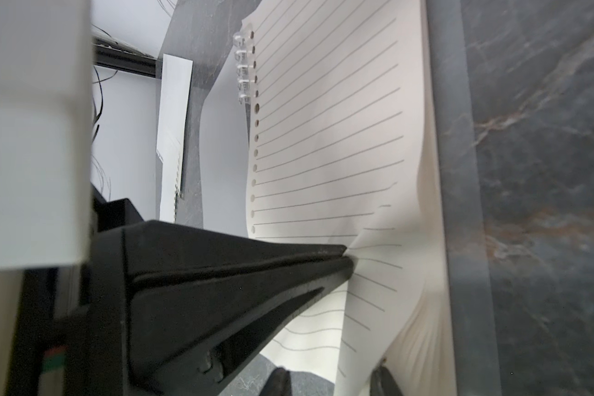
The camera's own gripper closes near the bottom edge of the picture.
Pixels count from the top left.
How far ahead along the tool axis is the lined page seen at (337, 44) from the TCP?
9.6 cm
